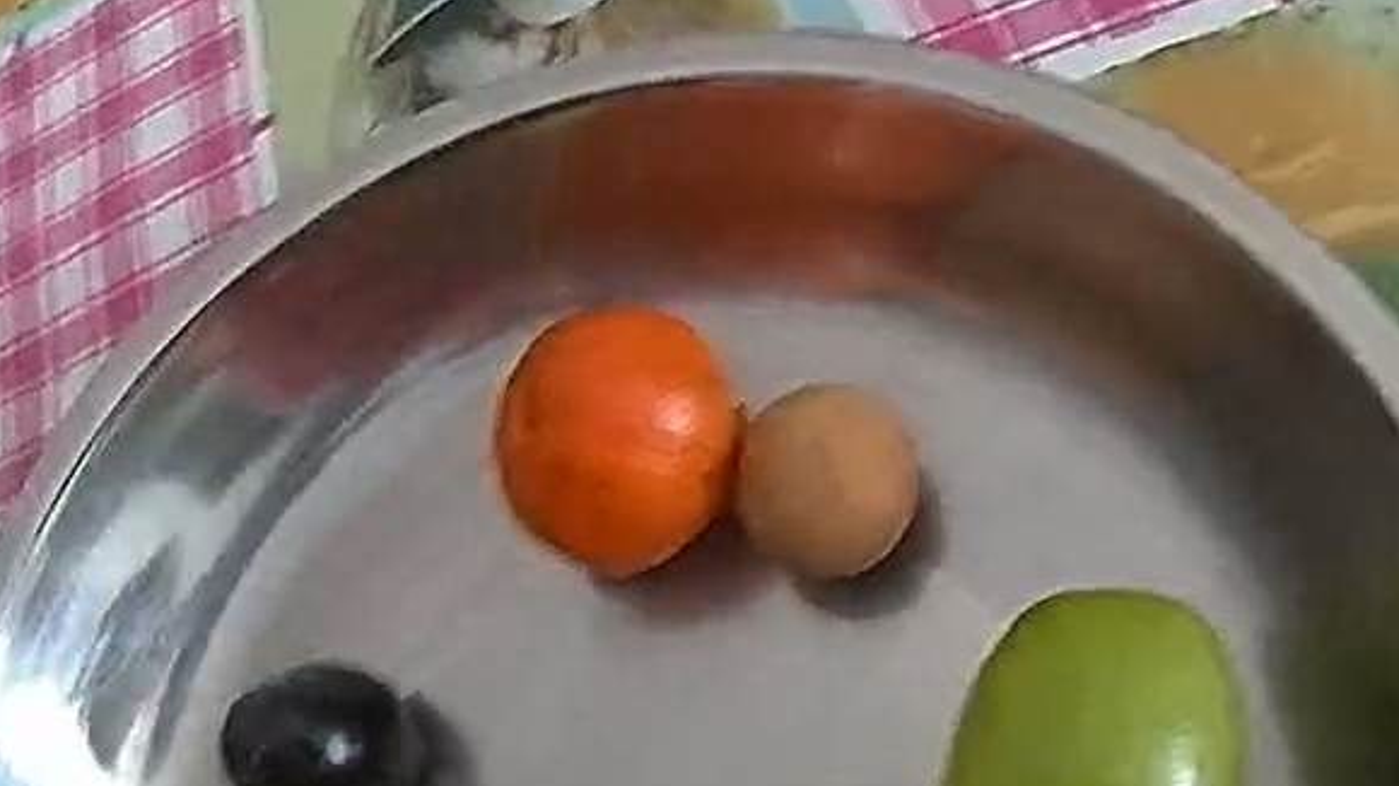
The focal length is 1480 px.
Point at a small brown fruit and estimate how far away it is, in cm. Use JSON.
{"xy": [828, 478], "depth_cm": 19.7}
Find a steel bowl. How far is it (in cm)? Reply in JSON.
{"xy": [1380, 685], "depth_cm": 17.7}
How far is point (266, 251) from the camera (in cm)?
21.9
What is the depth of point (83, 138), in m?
0.288
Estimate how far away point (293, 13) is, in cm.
28.3
